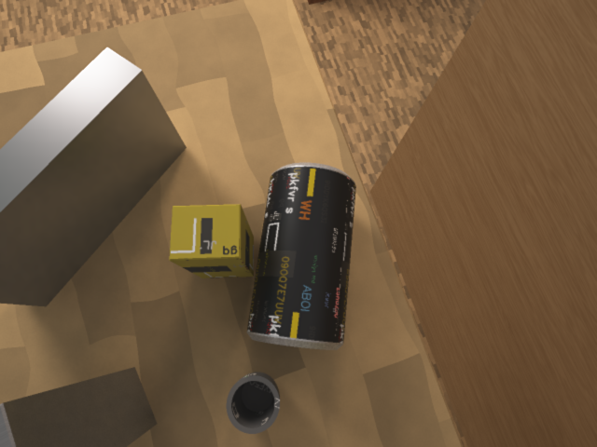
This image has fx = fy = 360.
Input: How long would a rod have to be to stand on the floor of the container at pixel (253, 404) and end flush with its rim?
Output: 3 centimetres
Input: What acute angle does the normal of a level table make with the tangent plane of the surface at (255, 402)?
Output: 90 degrees
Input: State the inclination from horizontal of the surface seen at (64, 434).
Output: 90 degrees
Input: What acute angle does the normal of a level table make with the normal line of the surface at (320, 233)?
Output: 14 degrees
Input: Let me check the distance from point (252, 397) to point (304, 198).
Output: 15 centimetres
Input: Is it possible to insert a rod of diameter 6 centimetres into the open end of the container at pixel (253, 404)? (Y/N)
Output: N
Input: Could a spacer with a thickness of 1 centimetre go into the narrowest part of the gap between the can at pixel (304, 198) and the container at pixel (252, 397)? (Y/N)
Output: Y
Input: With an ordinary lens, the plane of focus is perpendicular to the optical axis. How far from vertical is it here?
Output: 74 degrees
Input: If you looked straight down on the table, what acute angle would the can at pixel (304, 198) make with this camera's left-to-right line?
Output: 83 degrees
